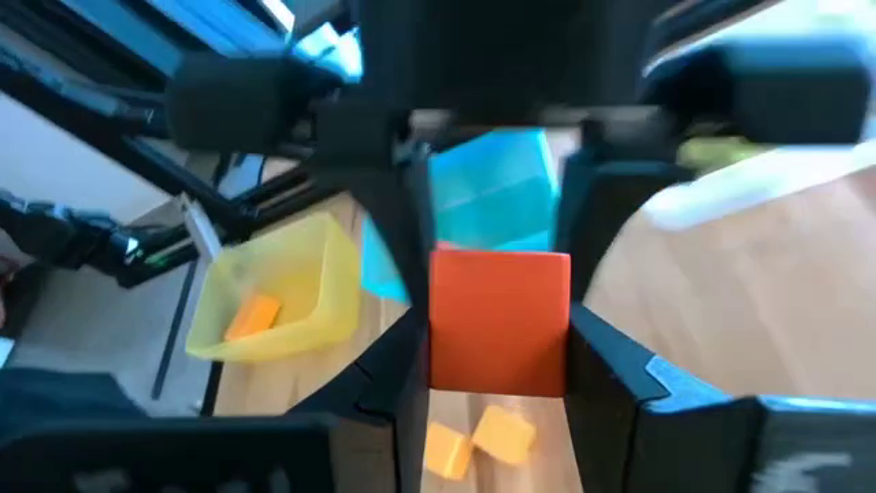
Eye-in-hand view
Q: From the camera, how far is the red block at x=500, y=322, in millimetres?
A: 95 millimetres
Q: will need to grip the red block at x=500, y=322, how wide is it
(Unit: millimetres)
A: 29 millimetres
